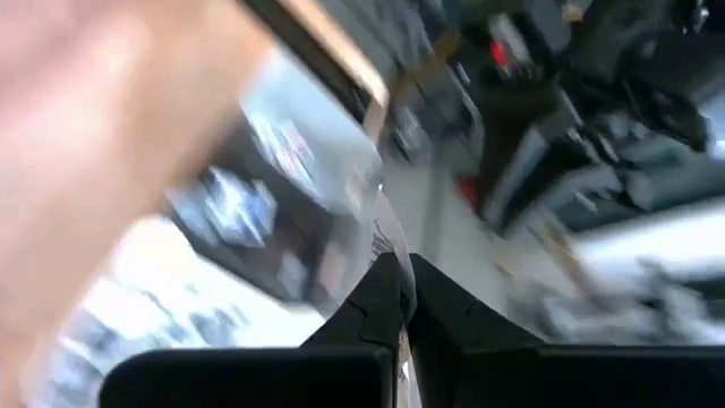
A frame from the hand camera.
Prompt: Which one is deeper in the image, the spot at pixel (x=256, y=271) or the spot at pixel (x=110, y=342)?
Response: the spot at pixel (x=256, y=271)

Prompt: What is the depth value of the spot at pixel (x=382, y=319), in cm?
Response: ~7 cm

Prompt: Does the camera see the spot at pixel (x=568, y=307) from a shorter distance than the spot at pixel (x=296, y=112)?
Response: nope

